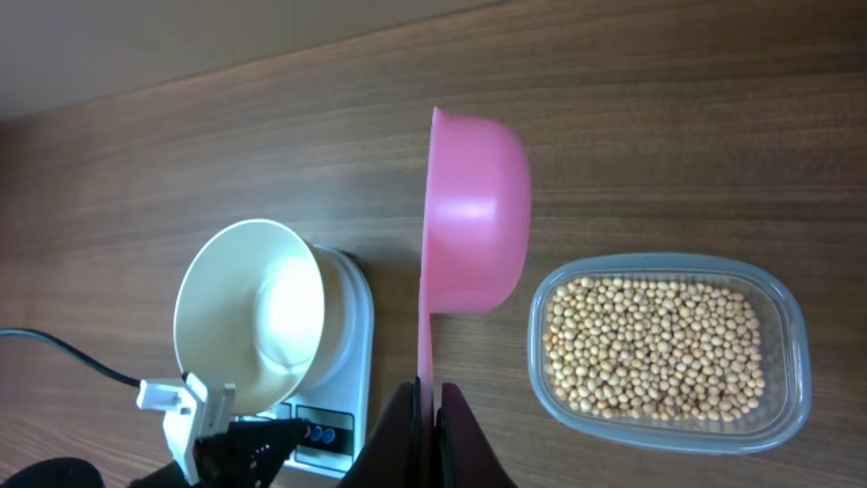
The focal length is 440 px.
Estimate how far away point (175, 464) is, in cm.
34.6
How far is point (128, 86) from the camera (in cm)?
67.6
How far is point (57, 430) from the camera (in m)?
0.589
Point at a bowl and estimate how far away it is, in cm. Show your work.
Pixel: (763, 429)
Edge pixels: (669, 254), (669, 449)
Size in the image = 449 - 254 = 195 px
Physical size ≈ 12.2 cm
Distance from the camera = focal length * physical size / size in the image = 440 * 12.2 / 195 = 27.5 cm
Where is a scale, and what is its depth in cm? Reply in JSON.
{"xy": [329, 405], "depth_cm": 41.7}
